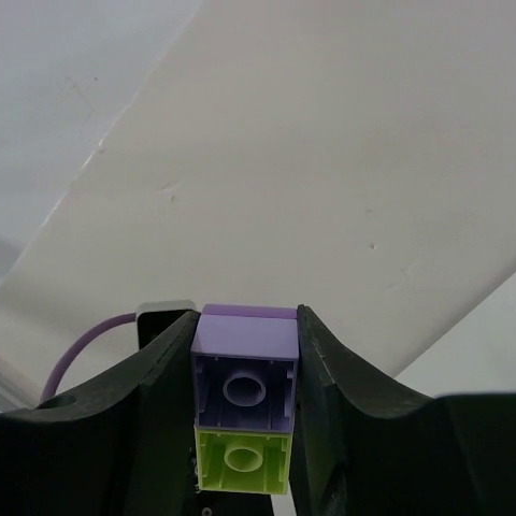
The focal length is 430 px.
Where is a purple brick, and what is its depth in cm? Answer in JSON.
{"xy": [270, 312], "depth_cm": 14.1}
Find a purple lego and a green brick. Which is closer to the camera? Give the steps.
Purple lego: at (244, 355), depth ~ 12.3 cm
Green brick: at (237, 461), depth ~ 14.5 cm
Comparison: 12.3 < 14.5
Answer: purple lego
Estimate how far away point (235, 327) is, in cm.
13.4
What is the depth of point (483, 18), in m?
0.509
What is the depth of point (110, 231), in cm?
62.0
